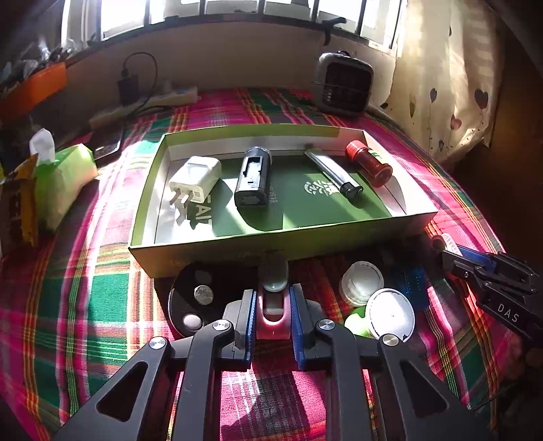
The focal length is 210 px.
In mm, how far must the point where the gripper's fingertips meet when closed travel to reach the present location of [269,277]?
22

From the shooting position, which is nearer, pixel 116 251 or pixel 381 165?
pixel 116 251

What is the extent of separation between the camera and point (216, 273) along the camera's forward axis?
0.369 feet

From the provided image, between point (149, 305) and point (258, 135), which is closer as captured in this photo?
point (149, 305)

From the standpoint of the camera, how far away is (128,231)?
14.4 cm

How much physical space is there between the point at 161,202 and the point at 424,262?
24.2cm

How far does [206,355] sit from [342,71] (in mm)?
443

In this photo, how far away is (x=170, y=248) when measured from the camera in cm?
10.1

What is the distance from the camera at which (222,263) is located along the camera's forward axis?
0.120 metres

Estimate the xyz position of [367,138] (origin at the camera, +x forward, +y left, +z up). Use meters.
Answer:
(0.225, -0.121, 0.116)

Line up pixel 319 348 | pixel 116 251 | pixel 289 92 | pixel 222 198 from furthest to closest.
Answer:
pixel 289 92 → pixel 222 198 → pixel 116 251 → pixel 319 348

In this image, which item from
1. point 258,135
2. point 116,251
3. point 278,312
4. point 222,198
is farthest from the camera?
point 258,135

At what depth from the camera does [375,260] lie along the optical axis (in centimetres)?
14.6

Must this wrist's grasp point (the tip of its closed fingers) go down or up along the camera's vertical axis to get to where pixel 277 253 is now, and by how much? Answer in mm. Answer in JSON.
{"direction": "up", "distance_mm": 22}

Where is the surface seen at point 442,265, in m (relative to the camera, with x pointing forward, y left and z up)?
(0.145, -0.161, -0.033)

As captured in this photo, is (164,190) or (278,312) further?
(164,190)

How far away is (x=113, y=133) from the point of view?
9.62 inches

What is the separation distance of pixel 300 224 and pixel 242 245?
0.064 m

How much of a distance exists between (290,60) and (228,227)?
50.5cm

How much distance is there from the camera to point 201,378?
50mm

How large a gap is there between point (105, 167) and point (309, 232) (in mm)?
259

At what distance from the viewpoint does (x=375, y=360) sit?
6.1 cm

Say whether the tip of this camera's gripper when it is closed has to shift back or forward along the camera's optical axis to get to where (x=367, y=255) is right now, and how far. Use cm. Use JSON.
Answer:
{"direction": "forward", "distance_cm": 2.0}

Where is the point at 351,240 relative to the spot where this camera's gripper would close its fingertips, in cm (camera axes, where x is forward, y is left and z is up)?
(0.7, -5.6, 2.8)

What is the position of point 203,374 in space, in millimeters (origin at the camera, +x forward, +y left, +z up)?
(52, 21, -45)

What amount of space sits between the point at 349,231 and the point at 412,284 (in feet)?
0.216

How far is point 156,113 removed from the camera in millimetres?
309
